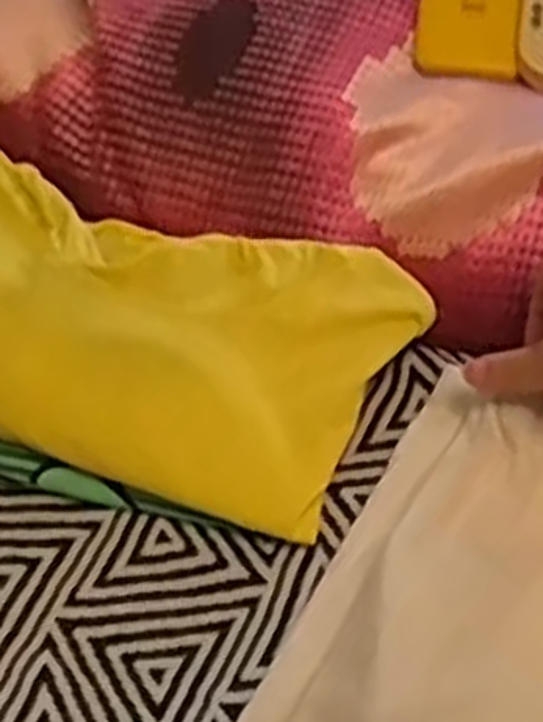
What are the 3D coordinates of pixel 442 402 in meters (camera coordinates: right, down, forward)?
(0.098, 0.024, 0.657)

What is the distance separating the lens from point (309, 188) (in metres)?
0.73

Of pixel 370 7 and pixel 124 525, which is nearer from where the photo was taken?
pixel 124 525

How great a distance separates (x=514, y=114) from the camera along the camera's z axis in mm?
742

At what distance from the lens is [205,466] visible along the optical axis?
622mm

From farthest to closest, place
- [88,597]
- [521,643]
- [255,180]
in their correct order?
[255,180] > [88,597] > [521,643]

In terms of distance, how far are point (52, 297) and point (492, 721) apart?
0.34 m

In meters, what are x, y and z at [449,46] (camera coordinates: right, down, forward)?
(0.117, -0.203, 0.773)

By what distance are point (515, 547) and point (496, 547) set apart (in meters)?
0.01

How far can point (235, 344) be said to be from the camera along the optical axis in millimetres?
643

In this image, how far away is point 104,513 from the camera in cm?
66.8

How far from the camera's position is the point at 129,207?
0.77 m

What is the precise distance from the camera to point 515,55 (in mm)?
759

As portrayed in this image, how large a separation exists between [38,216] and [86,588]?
22.5 cm

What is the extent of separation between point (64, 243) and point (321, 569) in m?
0.24

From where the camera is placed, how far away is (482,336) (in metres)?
0.68

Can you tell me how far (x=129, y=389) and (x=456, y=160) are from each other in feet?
0.84

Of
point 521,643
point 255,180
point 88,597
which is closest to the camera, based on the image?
point 521,643

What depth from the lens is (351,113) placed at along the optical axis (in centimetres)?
74.7

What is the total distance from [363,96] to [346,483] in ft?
0.85

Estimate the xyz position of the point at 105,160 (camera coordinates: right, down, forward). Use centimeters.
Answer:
(-10.4, -12.6, 77.0)

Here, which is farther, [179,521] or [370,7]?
[370,7]

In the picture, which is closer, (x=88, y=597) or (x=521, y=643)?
(x=521, y=643)
